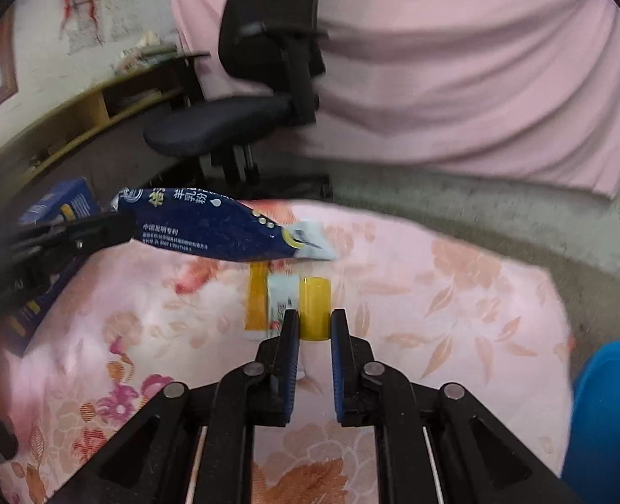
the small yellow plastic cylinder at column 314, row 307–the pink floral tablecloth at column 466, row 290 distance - 115 mm
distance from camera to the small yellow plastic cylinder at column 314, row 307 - 120 mm
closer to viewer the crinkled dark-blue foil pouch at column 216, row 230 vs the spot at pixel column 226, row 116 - The crinkled dark-blue foil pouch at column 216, row 230
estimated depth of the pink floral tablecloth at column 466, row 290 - 159 mm
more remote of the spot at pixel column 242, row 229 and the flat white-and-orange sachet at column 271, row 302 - The flat white-and-orange sachet at column 271, row 302
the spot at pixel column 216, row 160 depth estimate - 721 mm
